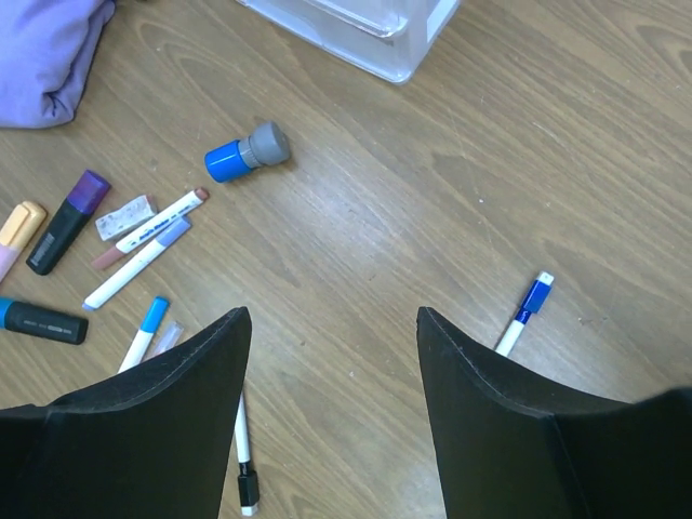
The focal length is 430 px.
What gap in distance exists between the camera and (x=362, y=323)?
1.110 ft

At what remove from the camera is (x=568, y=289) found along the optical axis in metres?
0.313

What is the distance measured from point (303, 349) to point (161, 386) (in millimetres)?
267

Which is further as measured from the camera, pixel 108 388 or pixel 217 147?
pixel 217 147

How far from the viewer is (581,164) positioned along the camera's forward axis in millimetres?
318

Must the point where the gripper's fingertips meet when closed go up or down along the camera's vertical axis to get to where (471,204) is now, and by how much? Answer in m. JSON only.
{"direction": "up", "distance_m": 0.064}

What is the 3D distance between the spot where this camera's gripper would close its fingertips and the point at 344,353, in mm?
197

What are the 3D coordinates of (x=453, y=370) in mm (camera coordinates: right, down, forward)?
(23, 24, 95)

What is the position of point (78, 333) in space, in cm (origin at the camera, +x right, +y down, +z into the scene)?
(-24.0, 6.4, 37.2)

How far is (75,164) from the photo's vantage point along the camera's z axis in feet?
1.307

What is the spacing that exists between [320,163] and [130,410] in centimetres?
30.6

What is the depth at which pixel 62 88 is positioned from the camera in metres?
0.382

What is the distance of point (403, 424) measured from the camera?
12.86 inches

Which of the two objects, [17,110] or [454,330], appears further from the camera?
[17,110]

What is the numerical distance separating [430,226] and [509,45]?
0.157 metres

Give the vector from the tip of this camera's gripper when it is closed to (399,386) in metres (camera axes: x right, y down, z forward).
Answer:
(0.045, 0.077, 0.180)

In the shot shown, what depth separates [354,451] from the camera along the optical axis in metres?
0.332

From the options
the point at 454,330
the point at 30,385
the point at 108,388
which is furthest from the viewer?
the point at 30,385

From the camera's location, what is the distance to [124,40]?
399 millimetres

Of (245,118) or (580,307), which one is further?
(245,118)

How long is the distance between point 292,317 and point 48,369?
0.240m

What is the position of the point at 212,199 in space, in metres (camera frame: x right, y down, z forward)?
(-0.119, -0.054, 0.370)

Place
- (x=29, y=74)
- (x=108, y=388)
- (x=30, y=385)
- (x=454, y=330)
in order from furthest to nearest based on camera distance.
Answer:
(x=30, y=385)
(x=29, y=74)
(x=454, y=330)
(x=108, y=388)

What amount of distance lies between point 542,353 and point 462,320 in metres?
0.062

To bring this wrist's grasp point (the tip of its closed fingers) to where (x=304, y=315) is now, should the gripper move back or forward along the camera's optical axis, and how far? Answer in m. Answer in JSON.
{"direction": "forward", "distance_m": 0.198}

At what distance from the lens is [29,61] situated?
1.184 ft

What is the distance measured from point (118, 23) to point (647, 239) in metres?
0.496
